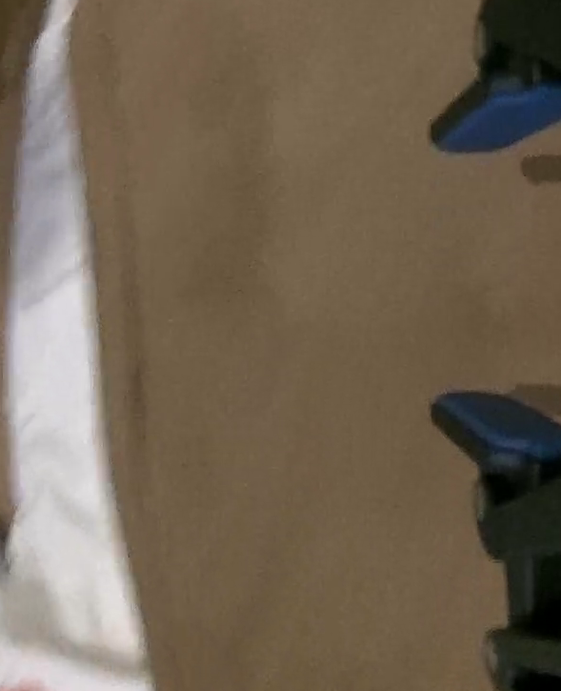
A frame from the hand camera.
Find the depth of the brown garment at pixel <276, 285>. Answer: About 9.8 in.
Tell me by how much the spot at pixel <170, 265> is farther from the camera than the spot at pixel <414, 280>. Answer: Just about 2.4 in.
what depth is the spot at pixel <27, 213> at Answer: About 14.0 in.
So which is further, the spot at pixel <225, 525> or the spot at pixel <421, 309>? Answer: The spot at pixel <225, 525> lies farther out.
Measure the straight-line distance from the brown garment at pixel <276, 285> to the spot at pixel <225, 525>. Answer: About 3.5 in apart.
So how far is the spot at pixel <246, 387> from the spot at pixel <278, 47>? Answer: They're about 5.0 in apart.
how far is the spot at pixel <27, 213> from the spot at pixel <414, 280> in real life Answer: About 9.2 in, straight-line.
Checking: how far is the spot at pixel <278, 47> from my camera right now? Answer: It's roughly 9.8 in from the lens.
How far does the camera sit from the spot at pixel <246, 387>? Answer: 10.0 in or so.
